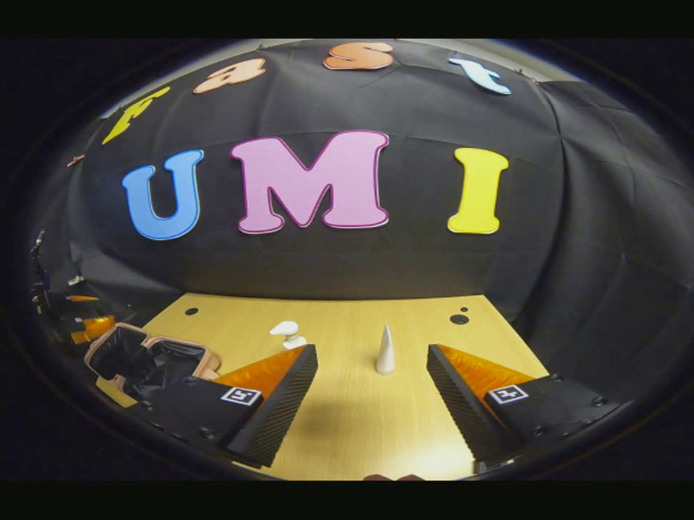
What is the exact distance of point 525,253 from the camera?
540mm

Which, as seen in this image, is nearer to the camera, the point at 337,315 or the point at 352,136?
the point at 352,136

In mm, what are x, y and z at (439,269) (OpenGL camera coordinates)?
(262, -26, -588)

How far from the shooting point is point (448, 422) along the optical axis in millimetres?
230

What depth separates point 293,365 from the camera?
11.0 centimetres

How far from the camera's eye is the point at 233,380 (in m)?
0.084

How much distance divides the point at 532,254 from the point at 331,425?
0.803 meters

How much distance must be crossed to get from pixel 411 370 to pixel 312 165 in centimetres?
53.9

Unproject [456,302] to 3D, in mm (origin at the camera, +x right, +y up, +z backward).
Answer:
(337, -147, -605)

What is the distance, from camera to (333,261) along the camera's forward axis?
580 mm

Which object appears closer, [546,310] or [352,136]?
[352,136]

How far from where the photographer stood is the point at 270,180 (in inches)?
18.04

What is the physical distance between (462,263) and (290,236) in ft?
1.586

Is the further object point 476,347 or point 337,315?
point 337,315

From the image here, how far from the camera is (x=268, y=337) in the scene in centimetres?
49.4

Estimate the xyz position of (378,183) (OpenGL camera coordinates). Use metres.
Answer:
(0.067, 0.198, -0.462)

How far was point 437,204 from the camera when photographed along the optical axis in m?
0.485

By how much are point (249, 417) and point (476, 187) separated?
0.606m

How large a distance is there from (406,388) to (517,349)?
31.9cm

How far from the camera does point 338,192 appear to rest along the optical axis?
1.561ft

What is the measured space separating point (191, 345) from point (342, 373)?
0.362 metres
